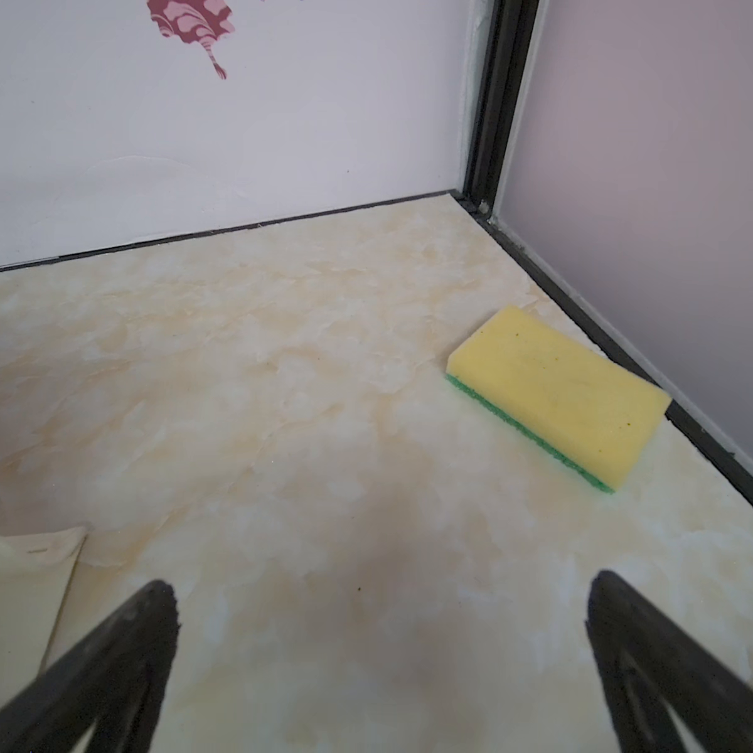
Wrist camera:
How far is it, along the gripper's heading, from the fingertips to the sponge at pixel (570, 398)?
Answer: 6.2 inches forward.
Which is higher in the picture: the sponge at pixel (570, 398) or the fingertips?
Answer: In the picture, the sponge at pixel (570, 398) appears higher than the fingertips.
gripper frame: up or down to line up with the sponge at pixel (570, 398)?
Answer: Move the gripper down.
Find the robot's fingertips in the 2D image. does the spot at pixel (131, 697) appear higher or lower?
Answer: In the 2D image, the spot at pixel (131, 697) appears lower than the robot's fingertips.
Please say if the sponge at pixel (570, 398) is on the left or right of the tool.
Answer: From what I can see, right.
